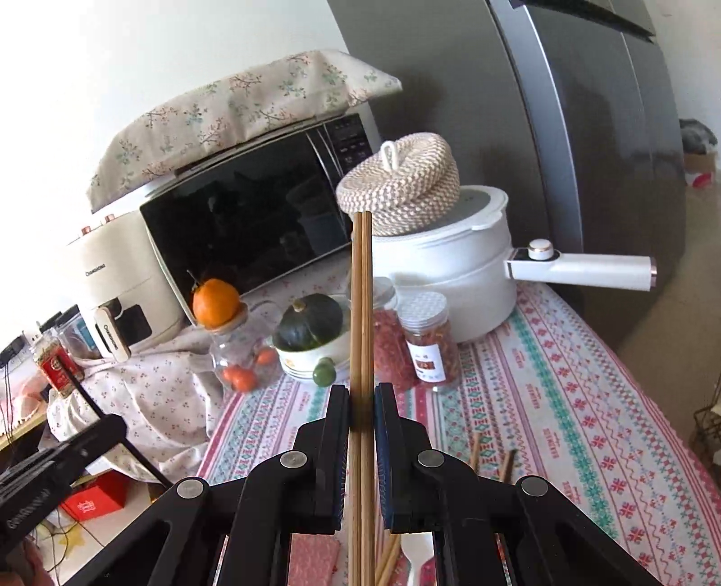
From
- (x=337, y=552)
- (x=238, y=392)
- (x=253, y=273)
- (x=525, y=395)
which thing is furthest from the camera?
(x=253, y=273)

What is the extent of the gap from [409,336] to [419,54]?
60.4cm

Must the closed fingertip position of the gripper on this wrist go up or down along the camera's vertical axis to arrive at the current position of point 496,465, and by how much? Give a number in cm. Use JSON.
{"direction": "down", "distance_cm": 12.8}

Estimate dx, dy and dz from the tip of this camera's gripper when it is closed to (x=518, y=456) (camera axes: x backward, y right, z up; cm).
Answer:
(-15.5, 15.9, -12.0)

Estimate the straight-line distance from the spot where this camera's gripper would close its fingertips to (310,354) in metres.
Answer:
0.33

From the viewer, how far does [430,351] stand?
37.0cm

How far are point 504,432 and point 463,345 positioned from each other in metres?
0.17

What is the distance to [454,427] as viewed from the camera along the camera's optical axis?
35.3 cm

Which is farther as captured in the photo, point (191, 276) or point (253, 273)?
point (253, 273)

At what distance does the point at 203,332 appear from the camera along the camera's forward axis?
62.2 cm

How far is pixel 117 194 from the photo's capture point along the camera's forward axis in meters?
0.41

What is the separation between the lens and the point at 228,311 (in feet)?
1.61

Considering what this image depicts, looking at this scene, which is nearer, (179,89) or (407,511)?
(407,511)

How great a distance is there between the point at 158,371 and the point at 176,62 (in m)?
0.87

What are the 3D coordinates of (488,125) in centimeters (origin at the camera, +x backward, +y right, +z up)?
(-52.1, 23.5, 33.2)

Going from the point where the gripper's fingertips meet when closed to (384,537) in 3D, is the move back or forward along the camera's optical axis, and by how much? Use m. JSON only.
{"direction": "forward", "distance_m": 0.128}

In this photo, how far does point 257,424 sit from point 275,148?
468 millimetres

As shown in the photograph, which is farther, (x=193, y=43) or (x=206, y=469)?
(x=193, y=43)

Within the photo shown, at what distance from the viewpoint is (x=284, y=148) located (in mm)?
544

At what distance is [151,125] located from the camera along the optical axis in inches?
16.51

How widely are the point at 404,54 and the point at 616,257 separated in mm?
616

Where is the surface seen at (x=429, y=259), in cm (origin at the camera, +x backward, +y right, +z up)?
(-39.4, 8.2, 5.2)

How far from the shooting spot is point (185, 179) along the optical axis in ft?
1.61

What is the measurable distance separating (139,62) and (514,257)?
1119mm

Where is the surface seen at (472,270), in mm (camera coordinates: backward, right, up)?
(-402, 139, 41)

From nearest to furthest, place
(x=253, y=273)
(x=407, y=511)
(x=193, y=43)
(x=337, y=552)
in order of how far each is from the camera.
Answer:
1. (x=407, y=511)
2. (x=337, y=552)
3. (x=253, y=273)
4. (x=193, y=43)

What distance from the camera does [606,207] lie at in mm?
478
